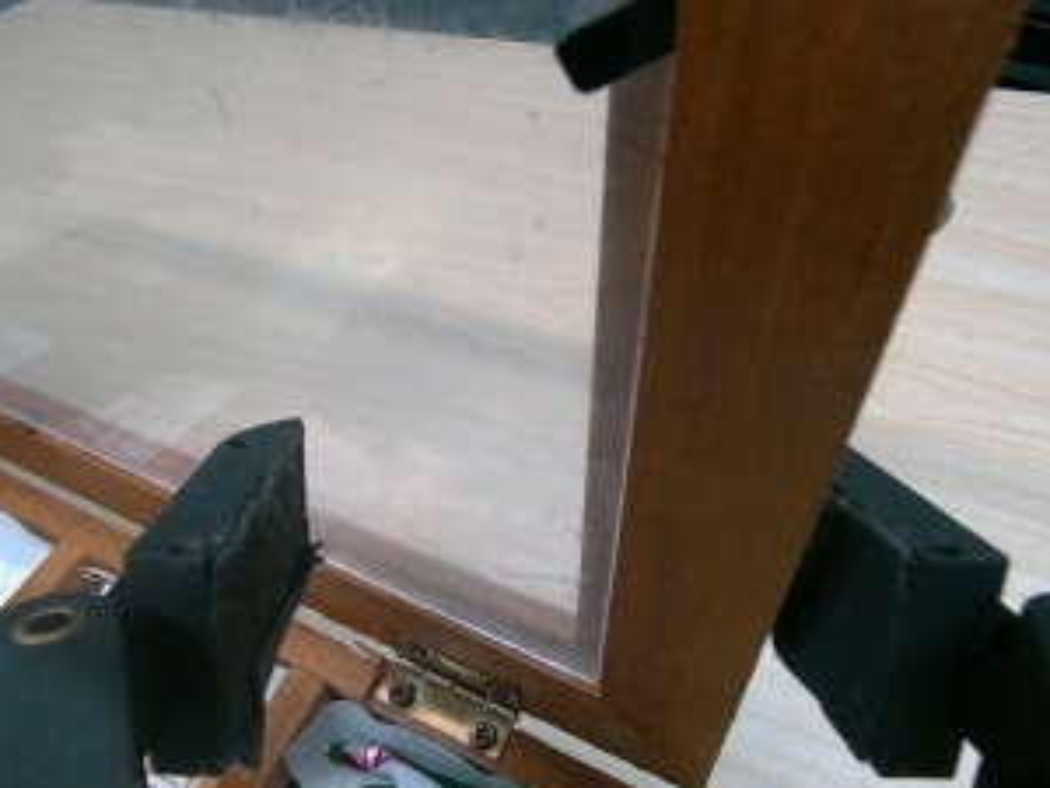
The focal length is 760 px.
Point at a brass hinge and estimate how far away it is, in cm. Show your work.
Location: (435, 691)
Edges: (385, 665), (514, 729)
Apparent size = sqrt((514 - 385)^2 + (729 - 665)^2) = 144 px
Actual size: about 2.5 cm
Distance = focal length * actual size / apparent size = 760 * 2.5 / 144 = 13.2 cm
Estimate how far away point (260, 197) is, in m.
0.079
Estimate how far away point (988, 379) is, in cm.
22.0
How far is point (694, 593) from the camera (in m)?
0.077
